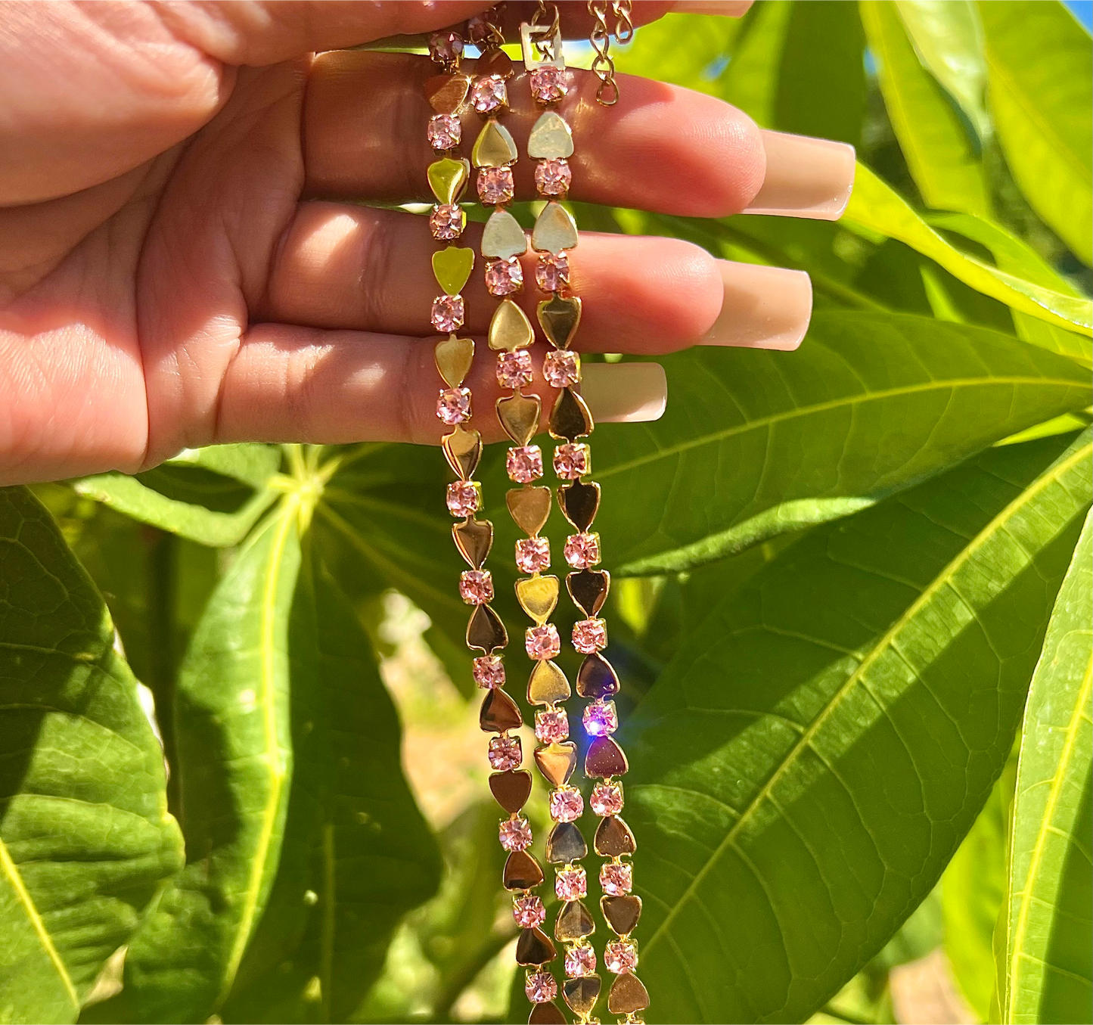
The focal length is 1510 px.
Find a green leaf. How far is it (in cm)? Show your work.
Position in the image: (223, 784)
Edge pixels: (179, 1024), (293, 495)
Apparent size = √((293 − 179)² + (1024 − 495)²) = 541 px
Actual size ≈ 9.6 cm
Depth = focal length × actual size / apparent size = 1510 × 9.6 / 541 = 26.8 cm
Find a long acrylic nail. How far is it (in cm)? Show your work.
Position in the image: (762, 307)
Edge pixels: (700, 341), (811, 296)
Apparent size = √((811 − 700)² + (341 − 296)²) = 120 px
Actual size ≈ 1.9 cm
Depth = focal length × actual size / apparent size = 1510 × 1.9 / 120 = 23.9 cm
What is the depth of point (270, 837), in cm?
27.0
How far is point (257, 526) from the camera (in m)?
0.294
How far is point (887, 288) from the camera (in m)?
0.308
